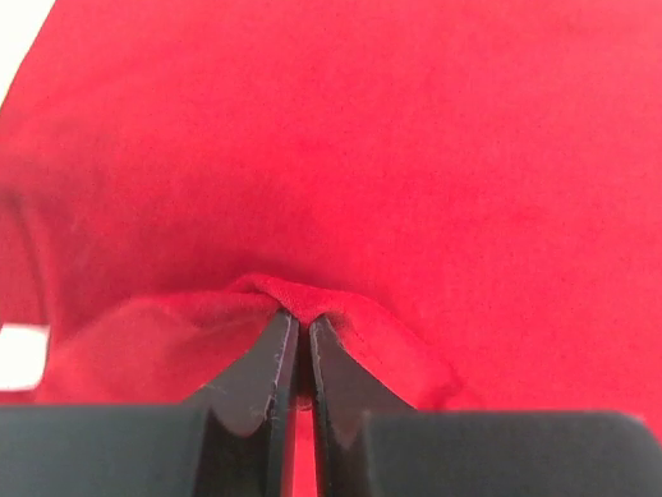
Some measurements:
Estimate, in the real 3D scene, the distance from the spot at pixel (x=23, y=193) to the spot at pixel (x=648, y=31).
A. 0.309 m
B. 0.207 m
A
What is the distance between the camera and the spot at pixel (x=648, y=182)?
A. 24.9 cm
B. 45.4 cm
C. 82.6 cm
A
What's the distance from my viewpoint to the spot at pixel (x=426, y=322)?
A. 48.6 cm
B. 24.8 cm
B
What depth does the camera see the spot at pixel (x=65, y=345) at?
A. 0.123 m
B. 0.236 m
B
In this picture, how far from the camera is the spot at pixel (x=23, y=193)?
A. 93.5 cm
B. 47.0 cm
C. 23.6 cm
C
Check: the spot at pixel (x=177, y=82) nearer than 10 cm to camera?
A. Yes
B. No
B
